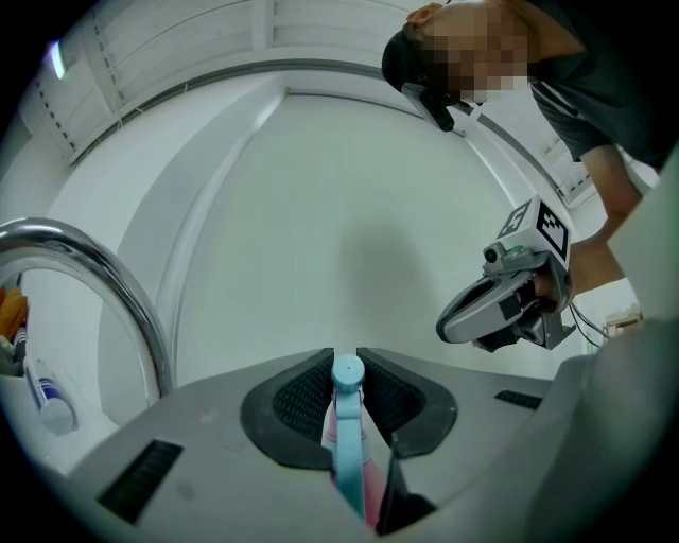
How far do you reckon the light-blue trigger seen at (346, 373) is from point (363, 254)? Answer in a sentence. The distance from the light-blue trigger seen at (346, 373) to point (363, 254) is 33.1 centimeters.
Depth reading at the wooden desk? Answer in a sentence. I can't tell, because I don't see any wooden desk.
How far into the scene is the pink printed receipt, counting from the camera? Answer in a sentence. No pink printed receipt in view, so I can't say.
